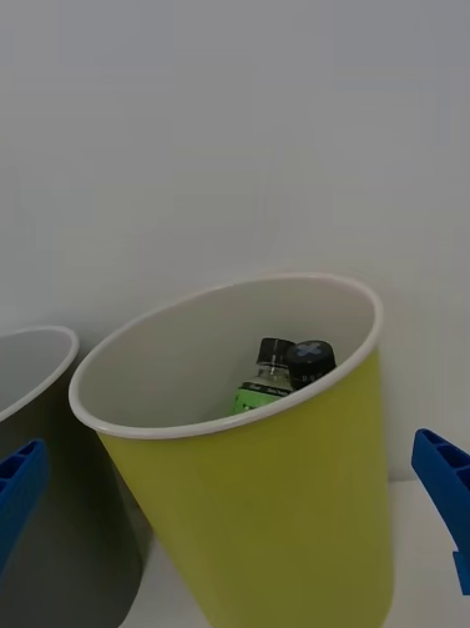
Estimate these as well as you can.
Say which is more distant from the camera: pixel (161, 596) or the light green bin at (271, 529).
Pixel (161, 596).
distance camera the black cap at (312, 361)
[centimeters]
Roughly 30.5 centimeters.
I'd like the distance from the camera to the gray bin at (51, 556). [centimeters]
Roughly 35.3 centimeters.
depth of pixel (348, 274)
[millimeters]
Roughly 401 millimeters.
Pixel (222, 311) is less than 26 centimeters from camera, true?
No.
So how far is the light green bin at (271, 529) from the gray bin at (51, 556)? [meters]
Roughly 0.182 meters.
